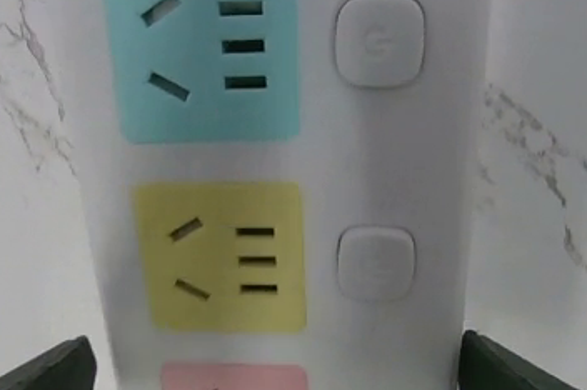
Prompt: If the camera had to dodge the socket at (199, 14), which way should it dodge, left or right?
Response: right

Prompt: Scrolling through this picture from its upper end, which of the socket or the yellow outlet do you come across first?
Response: the socket

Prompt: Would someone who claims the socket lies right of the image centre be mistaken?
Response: yes

